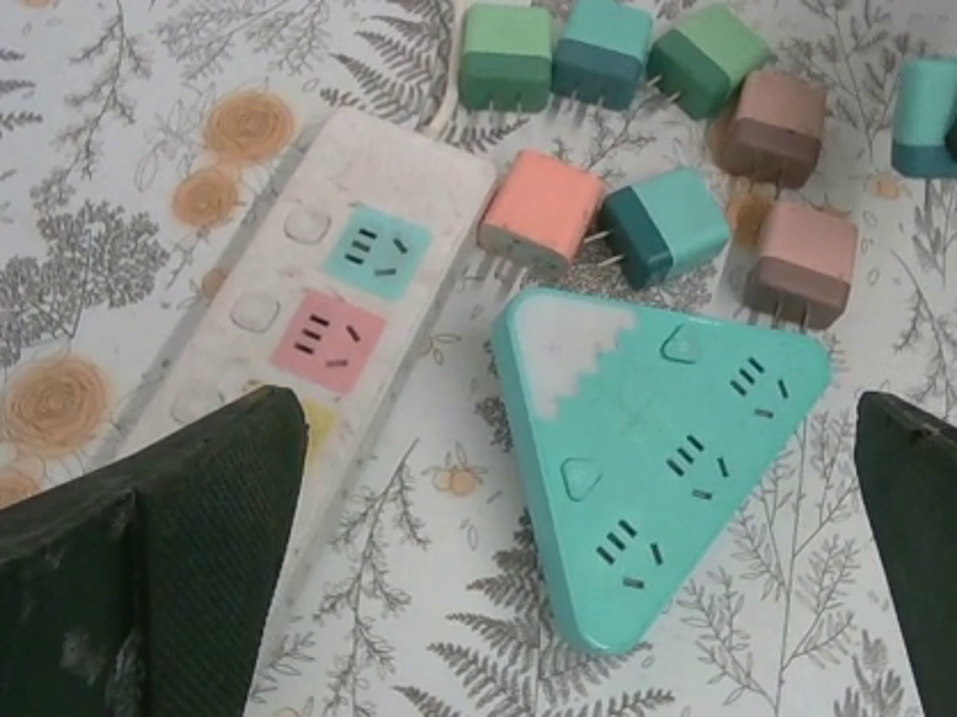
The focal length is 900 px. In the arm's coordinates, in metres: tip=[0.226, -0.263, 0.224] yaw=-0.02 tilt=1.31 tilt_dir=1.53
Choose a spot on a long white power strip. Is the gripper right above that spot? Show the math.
Long white power strip: at (337, 317)
Where the gripper would land: (538, 574)
Error right in the image: about -0.082 m
Error up in the image: about 0.093 m
Image right, in the arm's axes = (cos(yaw), sin(yaw)) = (cos(-0.02), sin(-0.02)) = (1.000, -0.020)
Image up, in the arm's axes = (-sin(yaw), cos(yaw)) = (0.020, 1.000)
Move = error right * image right + error up * image up = -0.082 * (1.000, -0.020) + 0.093 * (0.020, 1.000) = (-0.080, 0.095) m
New position = tip + move = (0.226, -0.263) + (-0.080, 0.095) = (0.146, -0.168) m
Distance to move = sqrt((-0.080)^2 + 0.095^2) = 0.124 m
Lined up (within 0.02 m)? 0.124 >= 0.02, so no
